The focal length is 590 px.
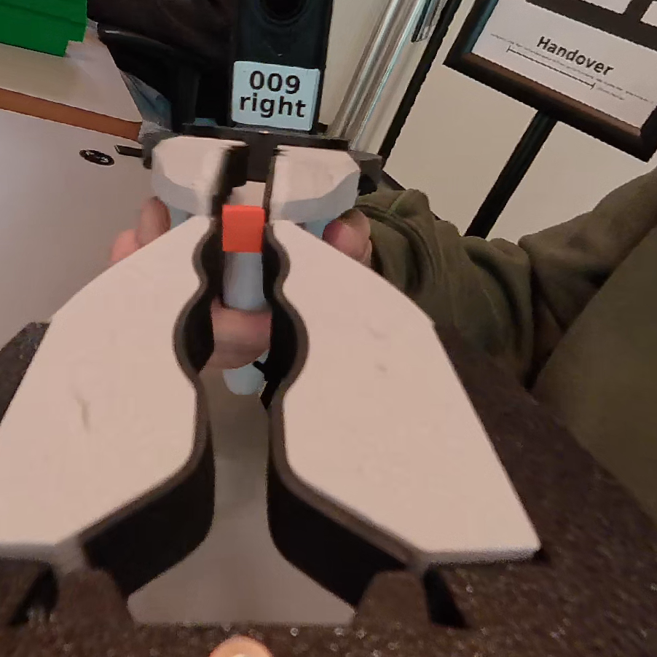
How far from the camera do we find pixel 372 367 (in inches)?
3.49

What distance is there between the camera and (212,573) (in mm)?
257

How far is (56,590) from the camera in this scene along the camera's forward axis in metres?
0.06

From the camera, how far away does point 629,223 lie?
0.41 m

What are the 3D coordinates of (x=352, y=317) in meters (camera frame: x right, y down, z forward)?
(0.003, -0.003, 0.097)

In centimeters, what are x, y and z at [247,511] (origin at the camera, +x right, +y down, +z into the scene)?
(-4.2, 8.7, 29.3)

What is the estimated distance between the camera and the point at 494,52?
2.184 ft

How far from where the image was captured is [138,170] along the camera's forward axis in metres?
0.56

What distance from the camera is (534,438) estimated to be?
0.267ft

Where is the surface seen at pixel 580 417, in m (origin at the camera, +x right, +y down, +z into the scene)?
(0.137, 0.047, 0.361)

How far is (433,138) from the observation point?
3541 mm

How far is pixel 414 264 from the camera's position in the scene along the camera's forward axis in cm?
39.0

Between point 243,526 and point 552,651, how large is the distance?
0.24m
